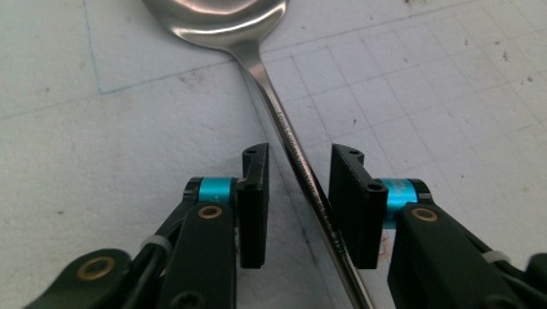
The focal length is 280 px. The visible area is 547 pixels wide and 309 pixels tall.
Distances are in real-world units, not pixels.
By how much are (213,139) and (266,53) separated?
5.4 cm

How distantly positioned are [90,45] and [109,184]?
76 millimetres

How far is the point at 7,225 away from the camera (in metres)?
0.105

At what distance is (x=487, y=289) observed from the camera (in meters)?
0.048

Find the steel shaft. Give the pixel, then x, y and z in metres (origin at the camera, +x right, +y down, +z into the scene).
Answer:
[284,129], at (0.005, -0.011, 0.125)

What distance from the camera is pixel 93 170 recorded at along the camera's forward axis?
114mm

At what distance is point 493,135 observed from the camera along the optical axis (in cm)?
13.0

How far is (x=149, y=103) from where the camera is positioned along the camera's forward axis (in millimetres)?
128

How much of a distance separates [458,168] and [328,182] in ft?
0.195

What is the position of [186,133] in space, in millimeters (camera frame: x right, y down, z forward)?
(-38, -9, 123)

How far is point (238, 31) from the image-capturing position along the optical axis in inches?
5.67

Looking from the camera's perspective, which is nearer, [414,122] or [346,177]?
[346,177]

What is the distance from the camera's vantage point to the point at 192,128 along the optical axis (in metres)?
0.124

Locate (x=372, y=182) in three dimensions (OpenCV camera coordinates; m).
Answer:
(0.026, 0.007, 0.075)

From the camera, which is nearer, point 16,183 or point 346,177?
point 346,177

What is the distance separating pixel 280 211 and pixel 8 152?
0.116 metres

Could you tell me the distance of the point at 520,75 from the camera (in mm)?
144

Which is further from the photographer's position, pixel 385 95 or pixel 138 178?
pixel 385 95
